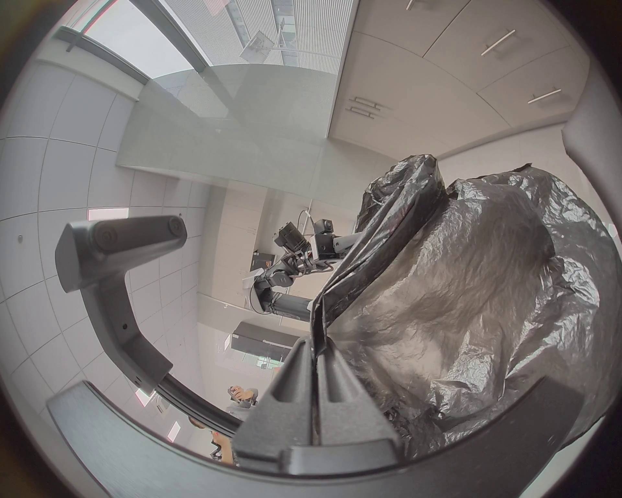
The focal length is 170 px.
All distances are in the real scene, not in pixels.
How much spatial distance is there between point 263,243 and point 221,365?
3.424 metres

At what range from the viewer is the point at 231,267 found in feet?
9.462

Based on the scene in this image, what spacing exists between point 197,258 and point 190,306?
104.3 cm

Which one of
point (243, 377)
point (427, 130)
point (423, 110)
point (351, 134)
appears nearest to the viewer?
point (423, 110)

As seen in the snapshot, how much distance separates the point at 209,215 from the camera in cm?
291.9

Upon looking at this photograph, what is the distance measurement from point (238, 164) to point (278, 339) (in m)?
3.235

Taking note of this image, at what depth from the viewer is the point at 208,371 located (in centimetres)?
349.6

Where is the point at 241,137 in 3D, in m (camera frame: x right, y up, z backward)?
(-0.490, 0.787, -1.002)

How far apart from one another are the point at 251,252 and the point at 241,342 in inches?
73.99

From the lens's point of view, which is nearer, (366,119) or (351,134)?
(366,119)

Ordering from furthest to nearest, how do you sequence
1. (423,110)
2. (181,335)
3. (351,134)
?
(181,335) → (351,134) → (423,110)

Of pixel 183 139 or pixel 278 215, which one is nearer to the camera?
pixel 183 139

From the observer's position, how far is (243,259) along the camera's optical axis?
2850mm

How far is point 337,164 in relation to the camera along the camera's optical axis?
3.464 ft

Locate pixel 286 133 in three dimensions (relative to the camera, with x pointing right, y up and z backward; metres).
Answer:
(-0.167, 0.787, -1.008)

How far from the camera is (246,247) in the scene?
280.8 centimetres

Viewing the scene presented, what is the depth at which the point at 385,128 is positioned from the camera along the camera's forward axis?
28.93 inches

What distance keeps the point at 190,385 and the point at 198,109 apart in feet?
17.490

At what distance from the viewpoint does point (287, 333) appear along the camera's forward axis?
334.1 centimetres

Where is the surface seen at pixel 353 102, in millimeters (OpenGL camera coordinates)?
(201, 677, -615)

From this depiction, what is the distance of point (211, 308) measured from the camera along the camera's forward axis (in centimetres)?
319.6

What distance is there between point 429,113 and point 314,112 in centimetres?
77.4

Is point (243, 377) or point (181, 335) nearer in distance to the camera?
point (181, 335)
